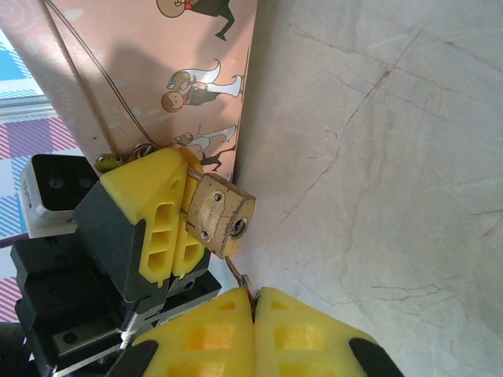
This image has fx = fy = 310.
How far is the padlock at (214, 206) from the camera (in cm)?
14.1
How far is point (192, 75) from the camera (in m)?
0.136
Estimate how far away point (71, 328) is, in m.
0.143
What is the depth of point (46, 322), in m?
0.140
